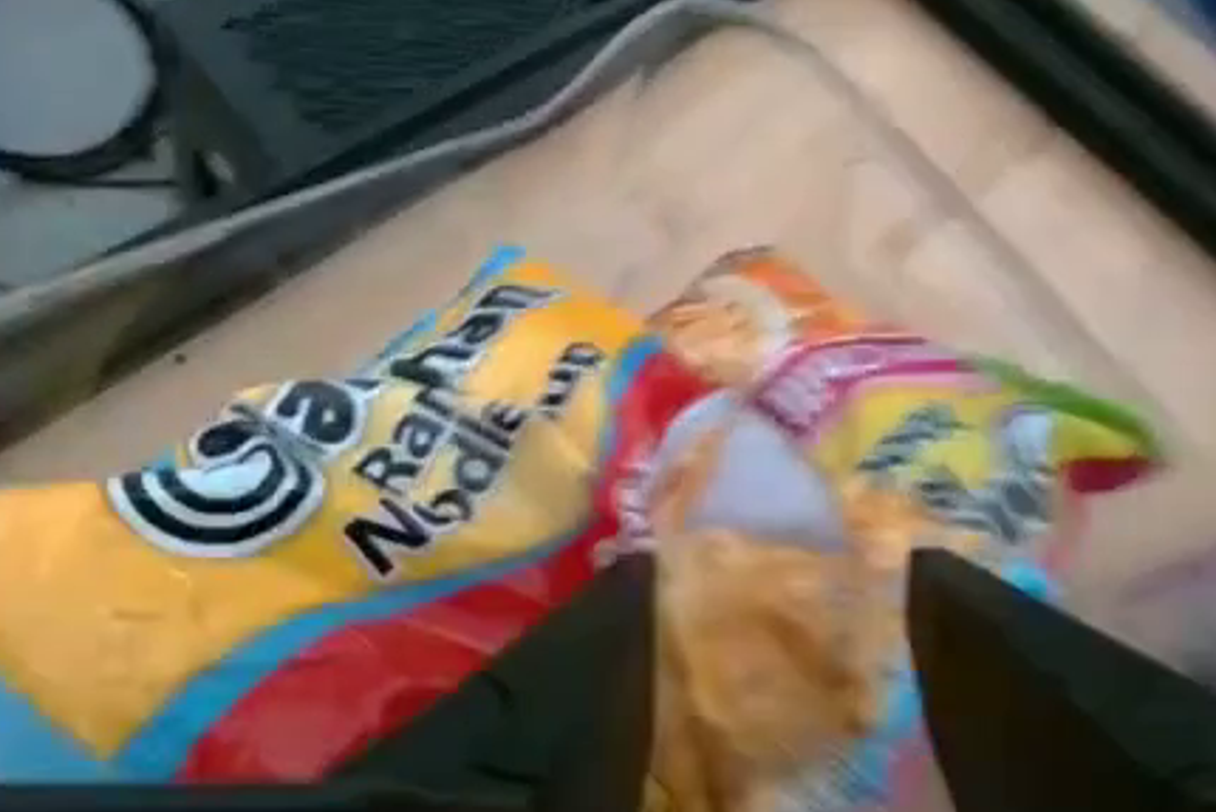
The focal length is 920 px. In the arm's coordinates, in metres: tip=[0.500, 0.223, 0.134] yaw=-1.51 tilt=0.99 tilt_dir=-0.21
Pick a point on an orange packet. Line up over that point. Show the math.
Orange packet: at (753, 606)
Where the gripper would land: (694, 652)
Gap right in the picture ≈ 0.008 m
Gap up in the picture ≈ 0.007 m
Picture right, in the arm's axes = (cos(yaw), sin(yaw)) = (cos(-1.51), sin(-1.51)) = (0.061, -0.998)
Picture up, in the arm's axes = (-sin(yaw), cos(yaw)) = (0.998, 0.061)
Move = gap right · picture right + gap up · picture up = 0.008 · (0.061, -0.998) + 0.007 · (0.998, 0.061) = (0.007, -0.008) m
Target = tip + move = (0.500, 0.223) + (0.007, -0.008) = (0.507, 0.215) m
Distance to move = √(0.007² + (-0.008)²) = 0.011 m
Lined up before moving (within 0.02 m)? 0.011 < 0.02, so yes
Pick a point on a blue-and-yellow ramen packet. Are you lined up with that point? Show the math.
Blue-and-yellow ramen packet: at (318, 524)
Where the gripper would land: (694, 652)
Gap right in the picture ≈ -0.053 m
Gap up in the picture ≈ 0.009 m
Picture right, in the arm's axes = (cos(yaw), sin(yaw)) = (cos(-1.51), sin(-1.51)) = (0.061, -0.998)
Picture up, in the arm's axes = (-sin(yaw), cos(yaw)) = (0.998, 0.061)
Move = gap right · picture right + gap up · picture up = -0.053 · (0.061, -0.998) + 0.009 · (0.998, 0.061) = (0.006, 0.053) m
Target = tip + move = (0.500, 0.223) + (0.006, 0.053) = (0.506, 0.276) m
Distance to move = √(0.006² + 0.053²) = 0.053 m
Lined up (within 0.02 m)? 0.053 ≥ 0.02, so no
